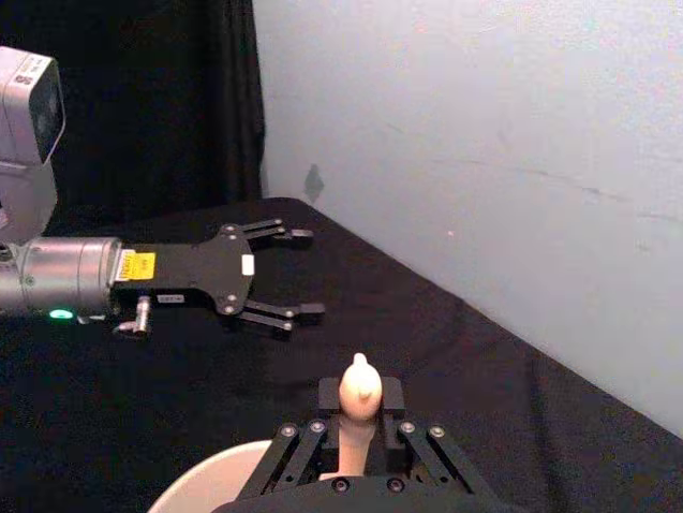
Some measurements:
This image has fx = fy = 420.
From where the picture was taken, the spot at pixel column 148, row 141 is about 0.841 meters away.
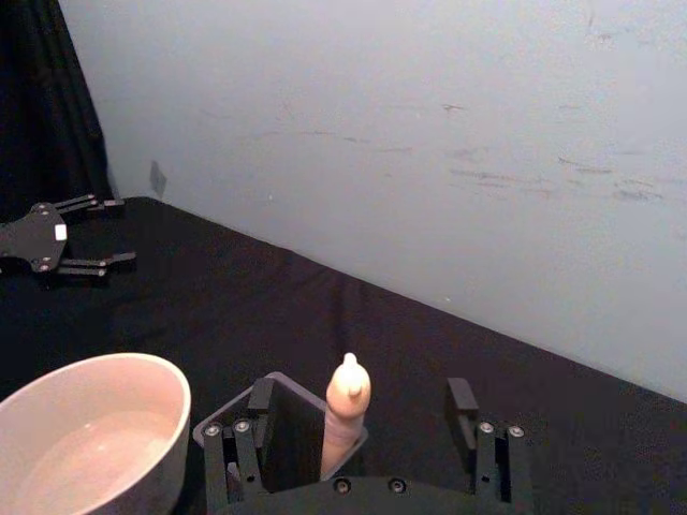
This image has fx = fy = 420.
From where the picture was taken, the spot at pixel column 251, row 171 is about 0.618 meters away.
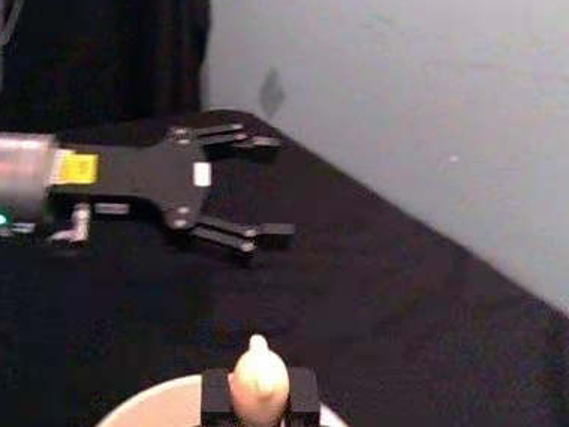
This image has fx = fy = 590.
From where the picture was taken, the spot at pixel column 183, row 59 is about 0.964 meters away.
